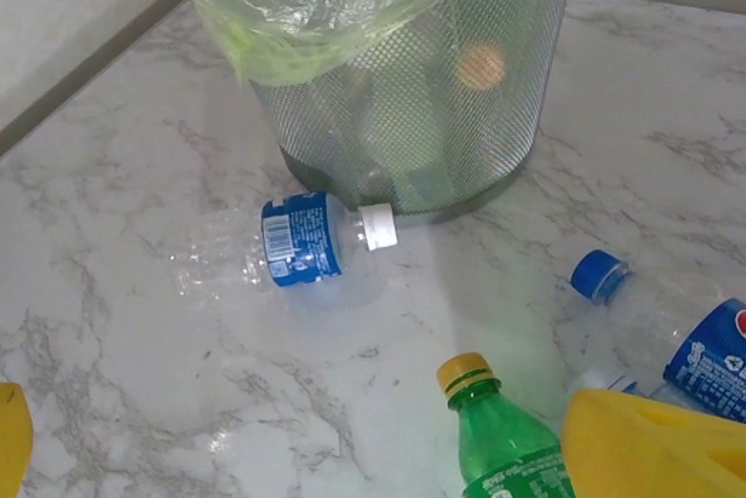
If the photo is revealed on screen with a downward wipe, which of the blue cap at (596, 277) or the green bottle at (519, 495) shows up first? The blue cap.
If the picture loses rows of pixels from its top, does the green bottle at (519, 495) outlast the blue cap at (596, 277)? Yes.
